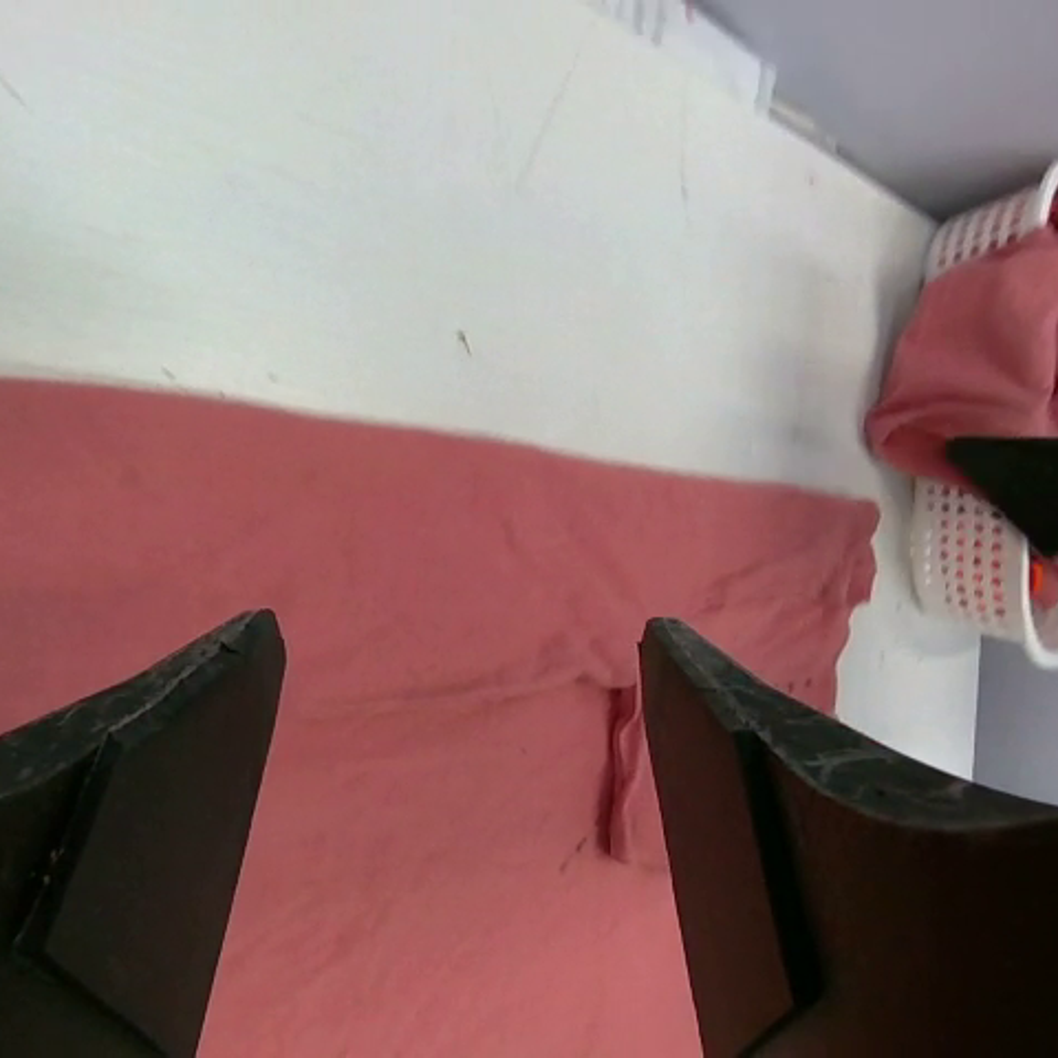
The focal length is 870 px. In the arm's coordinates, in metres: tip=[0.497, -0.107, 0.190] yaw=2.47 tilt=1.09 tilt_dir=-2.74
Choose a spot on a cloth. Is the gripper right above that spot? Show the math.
Cloth: at (16, 541)
Spot straight below the gripper: (122, 591)
Offset right in the picture ≈ -0.030 m
Offset up in the picture ≈ 0.016 m
Picture right, in the arm's axes = (cos(yaw), sin(yaw)) = (cos(2.47), sin(2.47)) = (-0.783, 0.622)
Picture up, in the arm's axes = (-sin(yaw), cos(yaw)) = (-0.622, -0.783)
Move = offset right × picture right + offset up × picture up = -0.030 × (-0.783, 0.622) + 0.016 × (-0.622, -0.783) = (0.014, -0.031) m
Goal = tip + move = (0.497, -0.107) + (0.014, -0.031) = (0.511, -0.138) m
Length of the move = √(0.014² + (-0.031)²) = 0.034 m
Lined up (within 0.02 m)? 0.034 ≥ 0.02, so no
